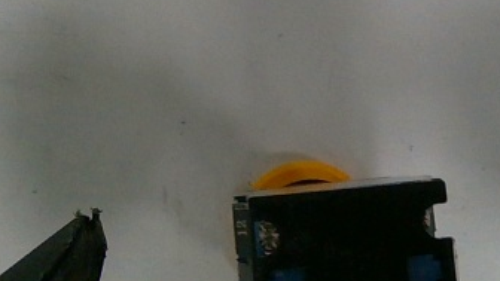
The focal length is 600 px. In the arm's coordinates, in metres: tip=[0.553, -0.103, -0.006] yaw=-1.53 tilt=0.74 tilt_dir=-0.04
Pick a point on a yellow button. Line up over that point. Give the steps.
Yellow button: pixel (301, 173)
Spot straight below the gripper: (329, 221)
Gap right in the picture: about 0.002 m
Gap up in the picture: about 0.013 m
Picture right, in the arm's axes = (cos(yaw), sin(yaw)) = (cos(-1.53), sin(-1.53)) = (0.041, -0.999)
Picture up, in the arm's axes = (-sin(yaw), cos(yaw)) = (0.999, 0.041)
Move = gap right * picture right + gap up * picture up = 0.002 * (0.041, -0.999) + 0.013 * (0.999, 0.041) = (0.013, -0.001) m
Goal = tip + move = (0.553, -0.103) + (0.013, -0.001) = (0.566, -0.104) m
Distance to move = sqrt(0.013^2 + (-0.001)^2) = 0.013 m
Lined up to begin with (within 0.02 m)? 0.013 < 0.02, so yes
